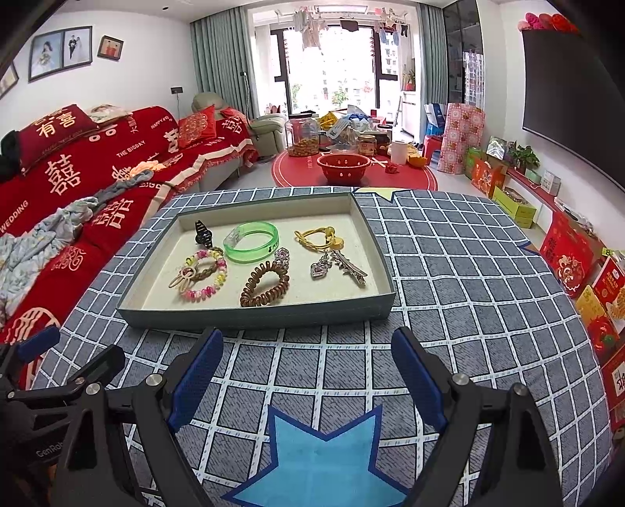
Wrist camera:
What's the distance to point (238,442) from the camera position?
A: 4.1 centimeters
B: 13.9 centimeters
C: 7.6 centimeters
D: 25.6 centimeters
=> B
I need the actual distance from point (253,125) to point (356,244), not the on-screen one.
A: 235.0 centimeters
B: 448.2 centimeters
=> A
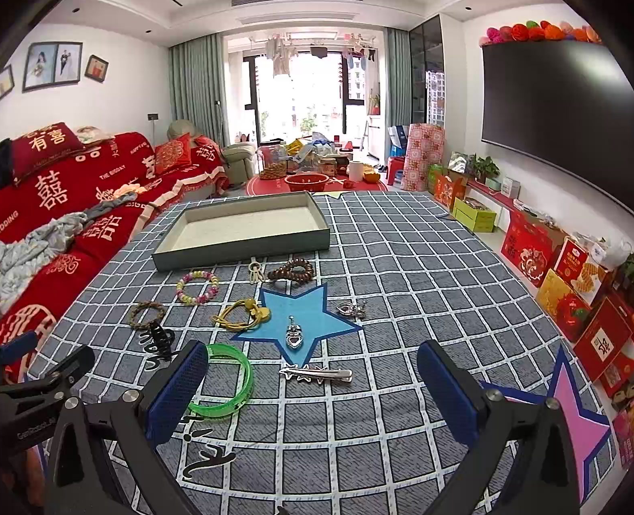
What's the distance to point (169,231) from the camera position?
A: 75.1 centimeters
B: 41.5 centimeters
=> B
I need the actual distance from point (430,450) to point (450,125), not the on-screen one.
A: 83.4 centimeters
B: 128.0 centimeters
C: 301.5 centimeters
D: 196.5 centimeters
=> C
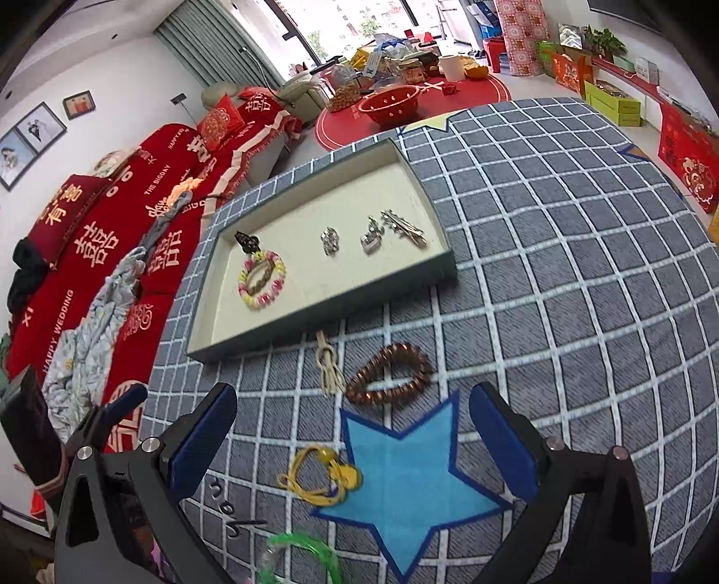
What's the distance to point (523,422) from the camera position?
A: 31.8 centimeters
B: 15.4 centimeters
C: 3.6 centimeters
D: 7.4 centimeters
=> D
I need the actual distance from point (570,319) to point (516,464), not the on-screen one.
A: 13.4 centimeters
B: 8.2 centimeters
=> A
